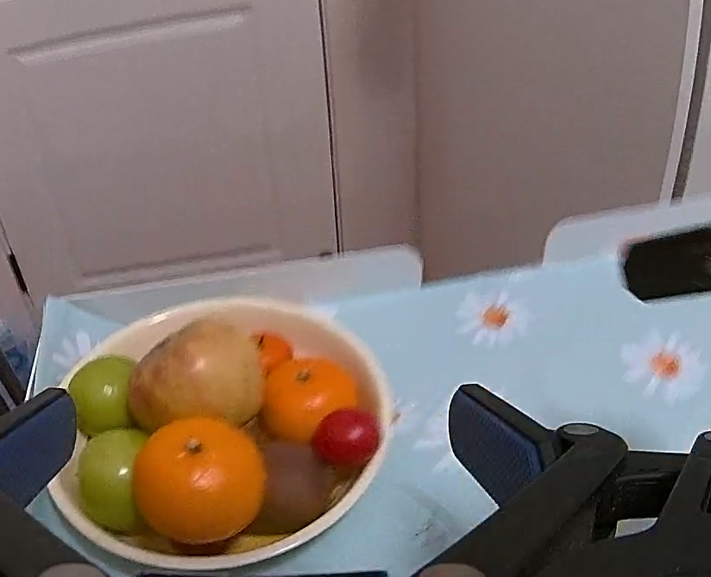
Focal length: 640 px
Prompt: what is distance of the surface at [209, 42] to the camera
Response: 1150 millimeters

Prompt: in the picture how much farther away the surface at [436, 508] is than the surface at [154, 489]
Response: 79 millimeters

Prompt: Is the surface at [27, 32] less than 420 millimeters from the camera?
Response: nope

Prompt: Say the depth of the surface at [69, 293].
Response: 1408 millimeters

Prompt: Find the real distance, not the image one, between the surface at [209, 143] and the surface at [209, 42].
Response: 217 millimeters

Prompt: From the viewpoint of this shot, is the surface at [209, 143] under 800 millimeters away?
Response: nope

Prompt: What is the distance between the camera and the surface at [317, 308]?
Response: 461 millimeters

